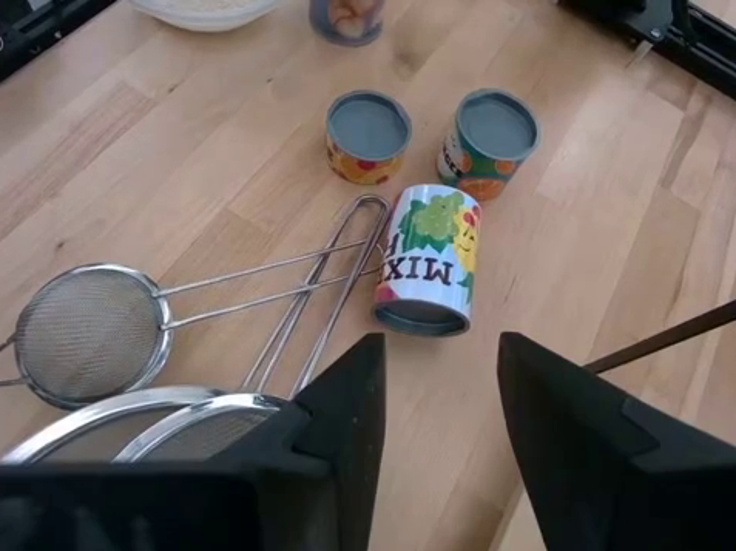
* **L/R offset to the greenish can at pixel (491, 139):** Right by 2.2 inches.
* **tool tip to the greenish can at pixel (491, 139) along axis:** 11.0 inches.
